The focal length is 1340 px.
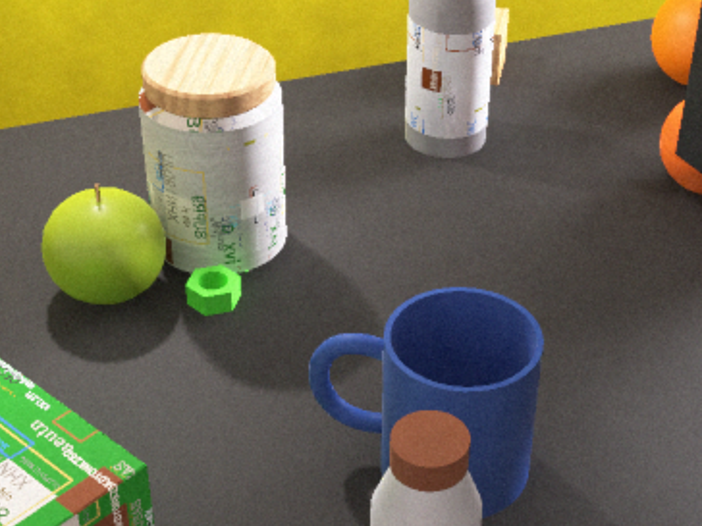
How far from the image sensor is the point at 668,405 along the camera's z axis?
0.687 metres

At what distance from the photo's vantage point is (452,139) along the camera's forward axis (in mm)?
866

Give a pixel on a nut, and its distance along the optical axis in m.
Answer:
(213,289), 0.763 m

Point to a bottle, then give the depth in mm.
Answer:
(450, 43), 823 mm

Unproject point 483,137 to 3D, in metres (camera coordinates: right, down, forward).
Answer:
(0.087, -0.083, 0.882)

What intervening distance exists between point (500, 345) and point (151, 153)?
224 millimetres

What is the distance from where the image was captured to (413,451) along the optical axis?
0.493 meters

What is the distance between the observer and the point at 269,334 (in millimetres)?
733

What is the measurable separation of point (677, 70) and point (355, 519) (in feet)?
1.489

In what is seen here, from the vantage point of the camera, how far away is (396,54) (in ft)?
3.988

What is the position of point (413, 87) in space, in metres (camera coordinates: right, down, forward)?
(0.040, -0.113, 0.857)

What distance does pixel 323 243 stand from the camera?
0.799m

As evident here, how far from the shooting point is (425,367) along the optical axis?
655mm

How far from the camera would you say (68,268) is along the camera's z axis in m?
0.720
